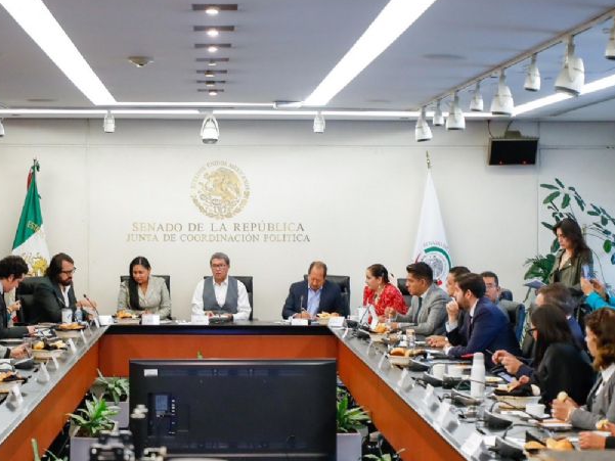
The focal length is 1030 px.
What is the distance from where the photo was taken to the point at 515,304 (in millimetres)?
7823

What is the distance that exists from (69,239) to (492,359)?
6.41 meters

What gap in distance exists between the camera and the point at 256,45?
648 cm

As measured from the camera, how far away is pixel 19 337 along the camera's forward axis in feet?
23.6

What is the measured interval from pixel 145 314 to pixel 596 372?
4451 mm

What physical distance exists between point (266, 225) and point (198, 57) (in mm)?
4471

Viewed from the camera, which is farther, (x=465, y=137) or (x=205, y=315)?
(x=465, y=137)

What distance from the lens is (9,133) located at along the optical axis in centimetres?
1100

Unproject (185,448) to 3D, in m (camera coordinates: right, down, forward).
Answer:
(-0.31, 0.55, 2.58)

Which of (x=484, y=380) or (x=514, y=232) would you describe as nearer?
(x=484, y=380)

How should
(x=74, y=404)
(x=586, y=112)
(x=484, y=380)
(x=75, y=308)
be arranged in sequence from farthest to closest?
1. (x=586, y=112)
2. (x=75, y=308)
3. (x=74, y=404)
4. (x=484, y=380)

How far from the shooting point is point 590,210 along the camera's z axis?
11.6 meters

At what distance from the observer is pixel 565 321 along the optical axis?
5.02m

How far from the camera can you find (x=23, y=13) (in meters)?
5.50

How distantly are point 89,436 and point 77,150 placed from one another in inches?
248

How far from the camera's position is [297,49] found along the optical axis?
6663mm

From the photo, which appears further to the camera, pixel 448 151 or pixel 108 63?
pixel 448 151

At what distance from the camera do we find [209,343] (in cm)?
779

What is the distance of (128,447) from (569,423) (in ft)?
9.46

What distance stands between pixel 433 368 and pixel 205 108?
561 centimetres

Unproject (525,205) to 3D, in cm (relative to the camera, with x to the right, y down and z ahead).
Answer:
(240, -27, 1158)

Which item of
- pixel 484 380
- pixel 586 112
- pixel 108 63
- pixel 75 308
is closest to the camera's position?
pixel 484 380

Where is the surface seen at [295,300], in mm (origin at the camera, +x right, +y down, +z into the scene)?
(-114, 641, 9499)
